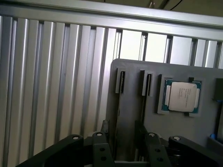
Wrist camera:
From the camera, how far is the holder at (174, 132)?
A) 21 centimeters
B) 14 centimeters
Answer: A
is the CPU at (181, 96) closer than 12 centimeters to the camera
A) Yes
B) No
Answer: B
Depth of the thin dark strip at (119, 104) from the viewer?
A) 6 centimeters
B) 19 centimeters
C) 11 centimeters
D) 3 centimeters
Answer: B
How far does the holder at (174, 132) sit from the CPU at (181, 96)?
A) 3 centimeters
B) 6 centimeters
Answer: B
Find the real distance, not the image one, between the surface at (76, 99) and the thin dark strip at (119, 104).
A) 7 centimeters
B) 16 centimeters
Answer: A
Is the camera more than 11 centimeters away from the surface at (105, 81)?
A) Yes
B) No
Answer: A
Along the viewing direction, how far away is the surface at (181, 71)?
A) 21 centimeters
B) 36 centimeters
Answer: A
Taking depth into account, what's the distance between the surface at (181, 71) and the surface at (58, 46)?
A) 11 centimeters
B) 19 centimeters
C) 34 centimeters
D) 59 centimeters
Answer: B
